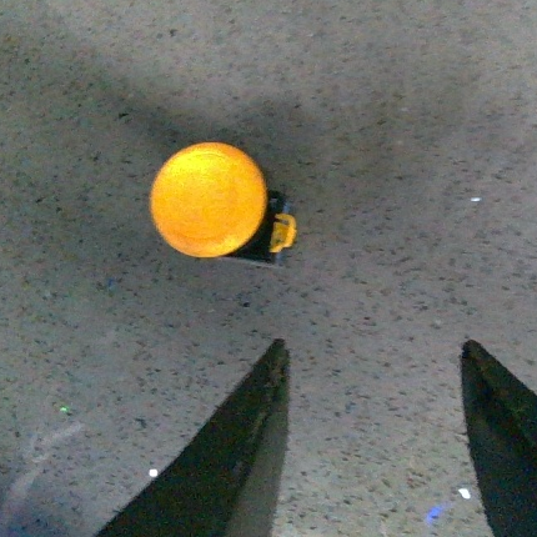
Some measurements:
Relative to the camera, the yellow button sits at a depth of 0.154 m.
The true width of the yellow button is 0.037 m.
